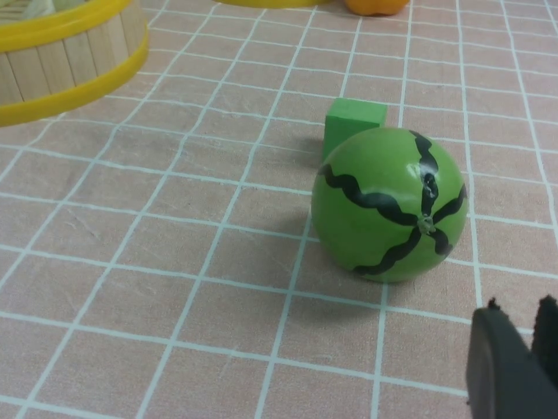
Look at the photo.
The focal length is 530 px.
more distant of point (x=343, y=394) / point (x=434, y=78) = point (x=434, y=78)
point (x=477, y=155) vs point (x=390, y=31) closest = point (x=477, y=155)
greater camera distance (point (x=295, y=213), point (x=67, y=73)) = point (x=67, y=73)
